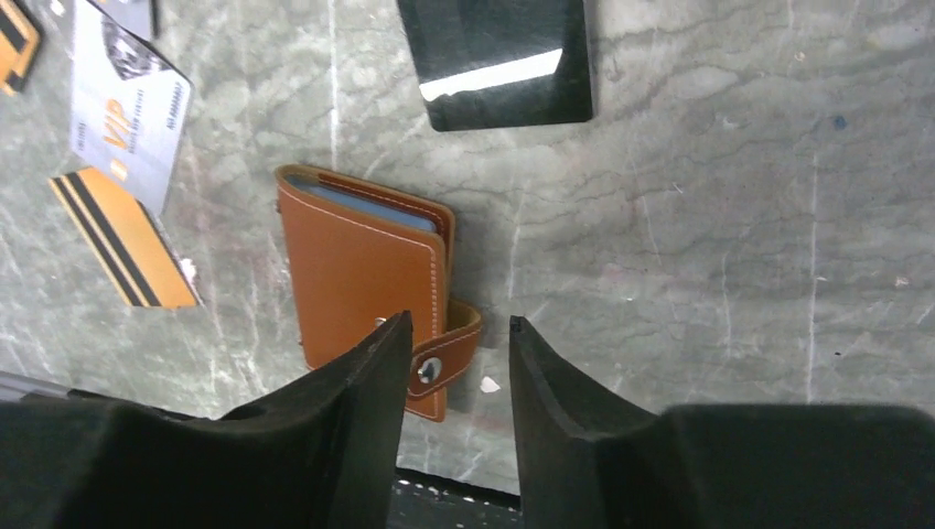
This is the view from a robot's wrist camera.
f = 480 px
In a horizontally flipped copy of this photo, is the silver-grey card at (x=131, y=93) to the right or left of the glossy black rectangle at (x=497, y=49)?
right
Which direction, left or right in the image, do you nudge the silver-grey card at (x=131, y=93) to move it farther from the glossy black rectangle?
left
